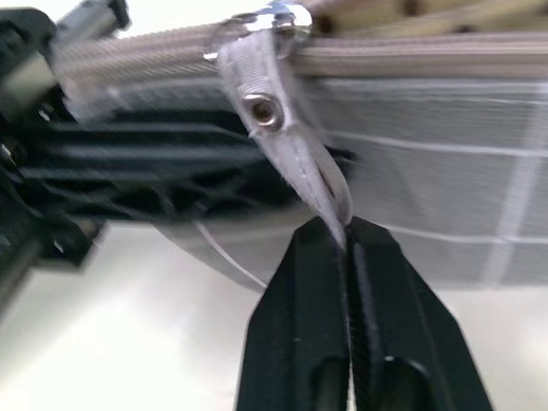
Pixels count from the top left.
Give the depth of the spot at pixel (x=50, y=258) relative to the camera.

11.6 centimeters.

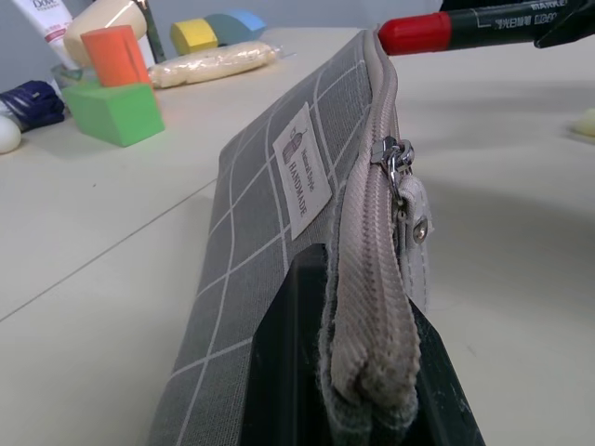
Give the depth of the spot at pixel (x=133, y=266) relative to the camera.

21.3 centimeters.

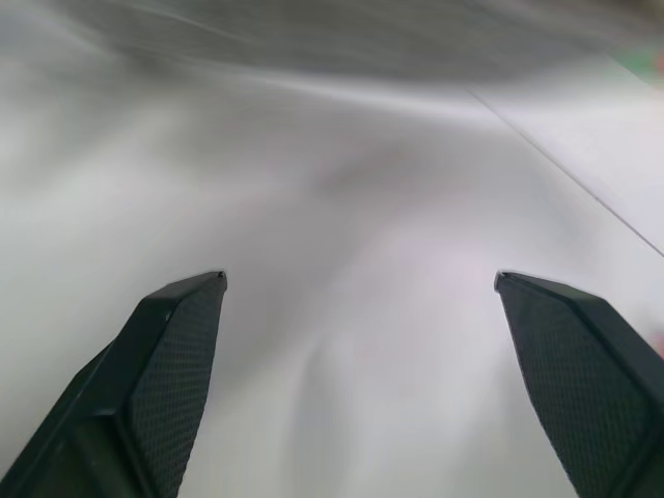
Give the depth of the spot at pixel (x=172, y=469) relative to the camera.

6.8 centimeters.

